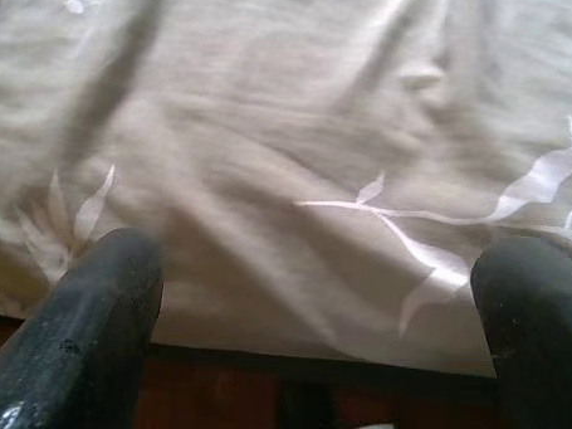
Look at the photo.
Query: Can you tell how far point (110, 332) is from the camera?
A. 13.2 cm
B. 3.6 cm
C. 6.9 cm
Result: C. 6.9 cm
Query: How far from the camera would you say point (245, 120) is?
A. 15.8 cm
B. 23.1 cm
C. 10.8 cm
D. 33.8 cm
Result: B. 23.1 cm
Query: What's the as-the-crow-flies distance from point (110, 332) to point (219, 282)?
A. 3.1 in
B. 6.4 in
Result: B. 6.4 in
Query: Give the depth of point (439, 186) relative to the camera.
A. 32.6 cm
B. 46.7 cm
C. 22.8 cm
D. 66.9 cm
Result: C. 22.8 cm
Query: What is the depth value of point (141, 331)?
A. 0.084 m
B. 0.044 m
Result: A. 0.084 m
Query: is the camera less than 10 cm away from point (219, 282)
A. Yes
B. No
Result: B. No
